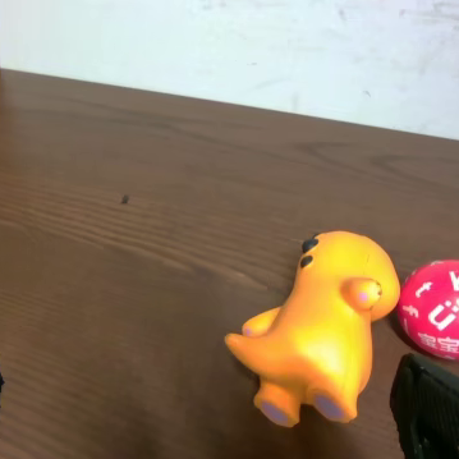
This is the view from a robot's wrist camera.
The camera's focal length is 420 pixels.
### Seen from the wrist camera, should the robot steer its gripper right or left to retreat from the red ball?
left

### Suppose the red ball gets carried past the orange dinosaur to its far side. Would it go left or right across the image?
left

